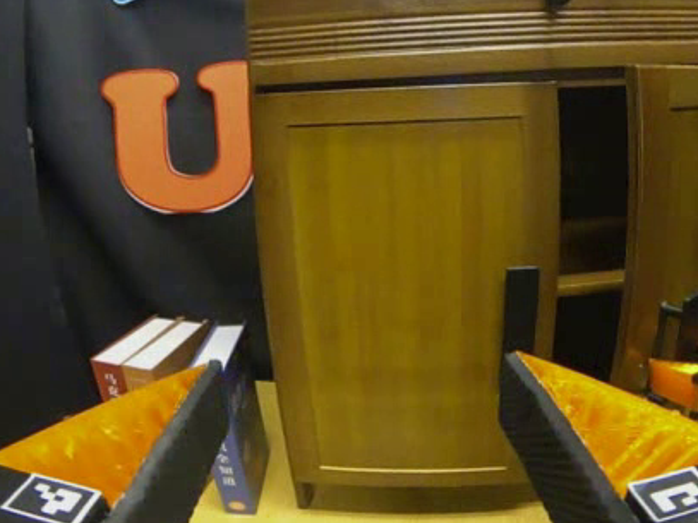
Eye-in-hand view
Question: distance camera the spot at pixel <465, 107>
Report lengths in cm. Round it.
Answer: 43 centimetres

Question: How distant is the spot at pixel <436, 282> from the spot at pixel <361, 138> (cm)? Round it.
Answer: 16 centimetres

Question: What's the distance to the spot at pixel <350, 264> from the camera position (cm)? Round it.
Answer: 50 centimetres

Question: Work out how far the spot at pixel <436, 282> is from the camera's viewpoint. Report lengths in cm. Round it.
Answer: 49 centimetres

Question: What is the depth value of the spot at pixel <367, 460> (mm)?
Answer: 593 millimetres

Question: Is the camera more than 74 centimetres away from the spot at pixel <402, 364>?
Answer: No

